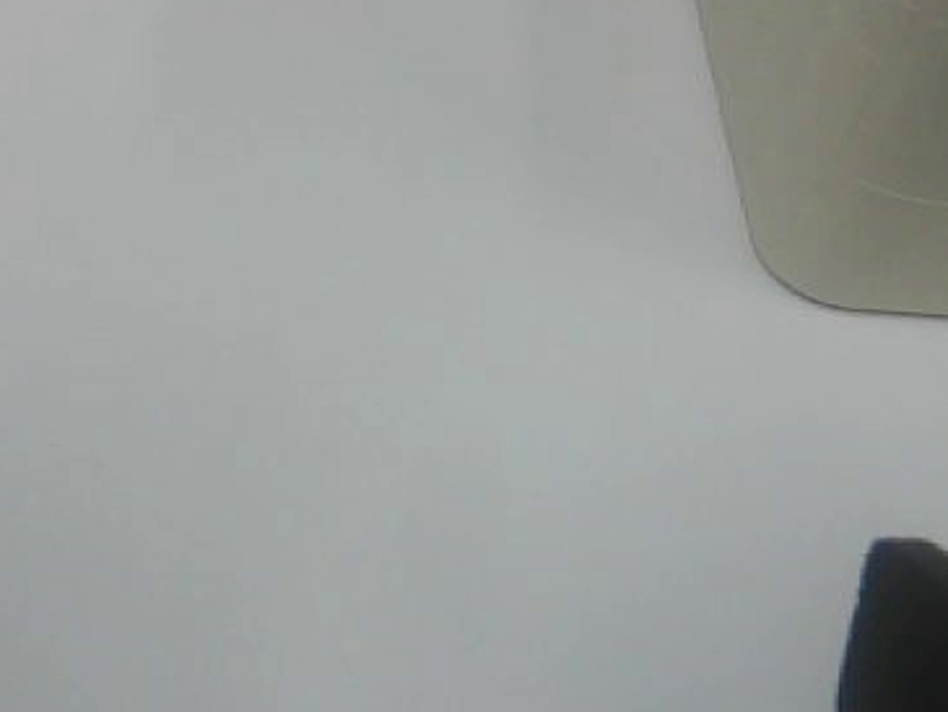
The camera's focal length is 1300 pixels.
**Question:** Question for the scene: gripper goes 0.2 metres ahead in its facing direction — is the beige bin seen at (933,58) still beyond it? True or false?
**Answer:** True.

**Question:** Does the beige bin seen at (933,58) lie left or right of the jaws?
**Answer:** right

